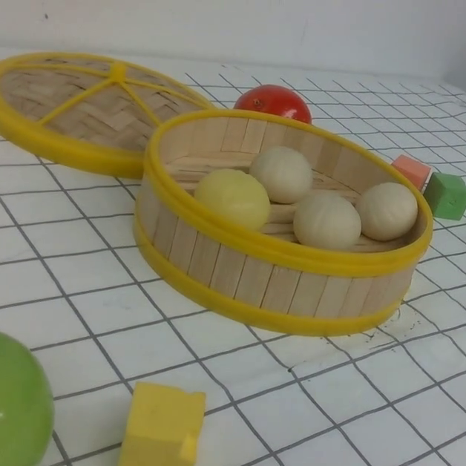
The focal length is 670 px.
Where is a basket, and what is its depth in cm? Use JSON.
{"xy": [293, 288], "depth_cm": 42.7}
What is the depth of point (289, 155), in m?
0.536
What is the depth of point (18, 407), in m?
0.259
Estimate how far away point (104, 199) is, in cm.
51.1
